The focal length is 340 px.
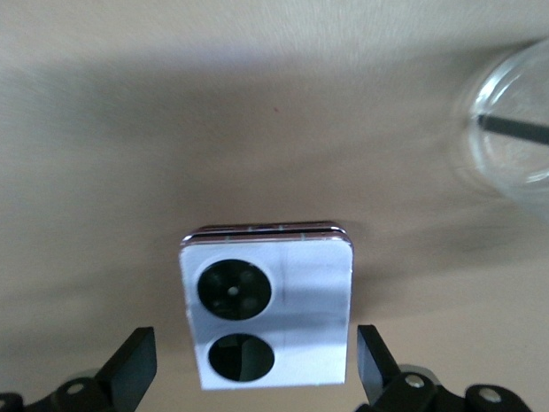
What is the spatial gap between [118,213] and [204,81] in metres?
0.069

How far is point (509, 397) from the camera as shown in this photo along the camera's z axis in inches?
3.65

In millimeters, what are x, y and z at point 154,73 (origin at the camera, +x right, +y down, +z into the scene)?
(-45, -50, 129)

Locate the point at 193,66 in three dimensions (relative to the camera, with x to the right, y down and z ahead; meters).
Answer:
(-0.030, -0.052, 0.128)

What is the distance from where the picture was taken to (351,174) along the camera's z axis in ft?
0.472

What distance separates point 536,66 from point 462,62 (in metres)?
0.028

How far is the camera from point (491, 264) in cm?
16.2

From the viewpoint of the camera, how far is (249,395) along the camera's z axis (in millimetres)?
195

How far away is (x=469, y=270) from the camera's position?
163 mm

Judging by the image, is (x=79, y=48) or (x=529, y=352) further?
(x=529, y=352)

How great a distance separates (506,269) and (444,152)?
0.234 ft

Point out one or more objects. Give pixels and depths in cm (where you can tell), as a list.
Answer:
- clear cup [515,126]
- phone [266,306]: 15.1 cm

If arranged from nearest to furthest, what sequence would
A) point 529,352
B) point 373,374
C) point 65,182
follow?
point 373,374, point 65,182, point 529,352

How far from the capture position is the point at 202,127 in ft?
0.447

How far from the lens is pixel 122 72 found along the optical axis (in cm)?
12.8

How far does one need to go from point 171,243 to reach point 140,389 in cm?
6.0

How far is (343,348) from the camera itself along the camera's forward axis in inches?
6.37

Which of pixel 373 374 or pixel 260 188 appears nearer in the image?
pixel 373 374
